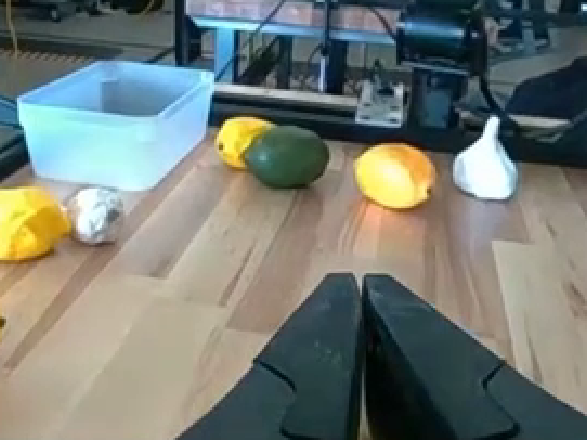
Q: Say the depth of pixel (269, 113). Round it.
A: 30in
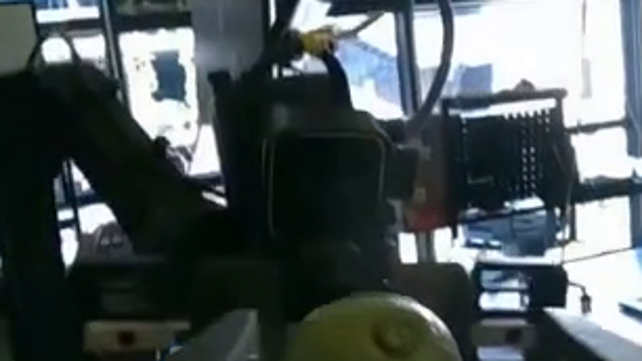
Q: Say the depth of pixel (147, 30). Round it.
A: 141in
